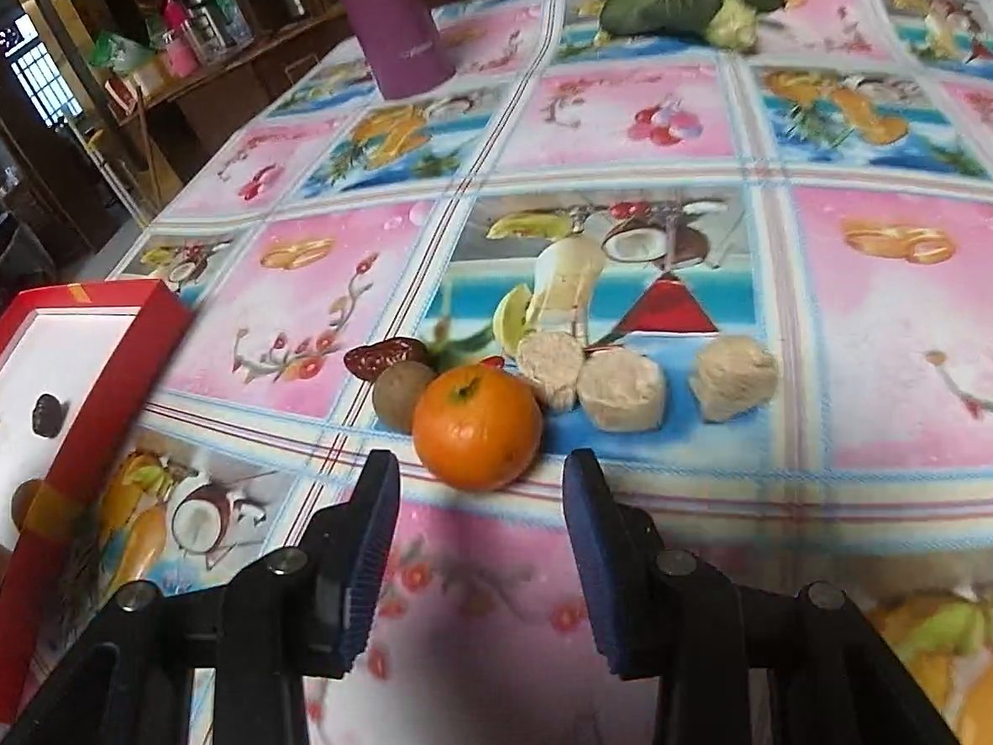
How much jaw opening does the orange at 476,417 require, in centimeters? 3.3 centimeters.
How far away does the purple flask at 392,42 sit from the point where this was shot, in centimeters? 34.5 centimeters.
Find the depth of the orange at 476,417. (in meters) 0.128 meters.
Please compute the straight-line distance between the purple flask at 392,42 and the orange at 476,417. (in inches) 13.1 inches.
